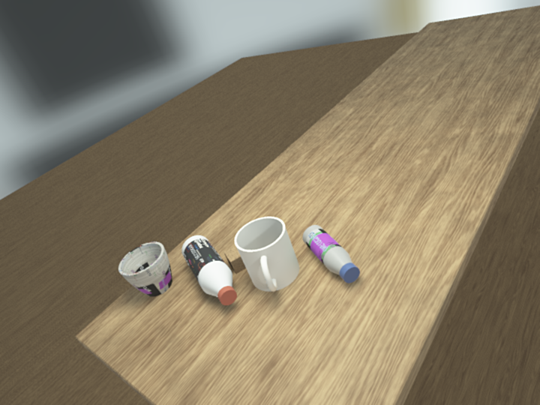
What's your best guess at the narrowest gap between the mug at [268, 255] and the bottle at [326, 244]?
Approximately 2.8 cm.
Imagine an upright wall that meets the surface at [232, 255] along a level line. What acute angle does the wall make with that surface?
Approximately 89 degrees.
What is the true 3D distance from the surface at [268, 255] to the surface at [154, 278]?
Approximately 23.8 cm.
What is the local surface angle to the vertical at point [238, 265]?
Approximately 0 degrees.
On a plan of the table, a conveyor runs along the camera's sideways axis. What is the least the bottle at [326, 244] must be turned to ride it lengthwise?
Approximately 67 degrees.
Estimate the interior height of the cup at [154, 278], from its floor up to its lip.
Approximately 7.5 cm.
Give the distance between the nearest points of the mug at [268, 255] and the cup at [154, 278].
Approximately 15.6 cm.
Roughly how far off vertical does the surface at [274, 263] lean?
Approximately 0 degrees.
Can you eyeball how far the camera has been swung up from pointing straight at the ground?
Approximately 59 degrees.
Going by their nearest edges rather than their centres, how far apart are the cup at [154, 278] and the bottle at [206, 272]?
Approximately 2.9 cm.
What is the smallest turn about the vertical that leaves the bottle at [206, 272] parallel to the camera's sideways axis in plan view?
Approximately 61 degrees.
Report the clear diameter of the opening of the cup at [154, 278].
Approximately 8.2 cm.
